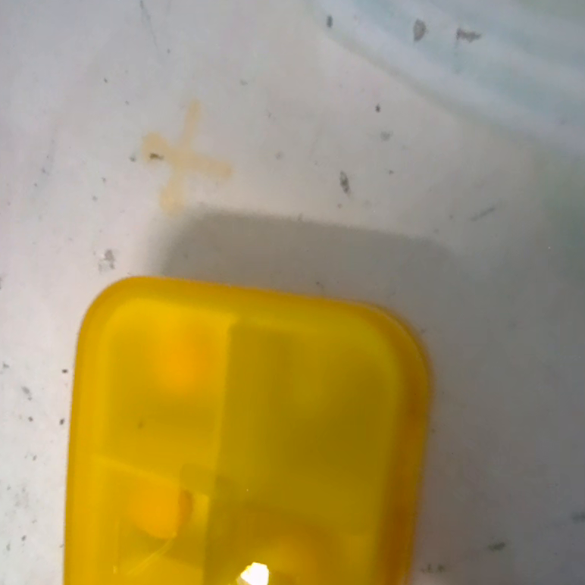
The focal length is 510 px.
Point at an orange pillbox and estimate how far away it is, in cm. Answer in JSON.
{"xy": [243, 424], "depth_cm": 10.2}
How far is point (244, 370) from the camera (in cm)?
10.1
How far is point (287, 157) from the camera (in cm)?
11.0
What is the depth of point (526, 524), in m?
0.099
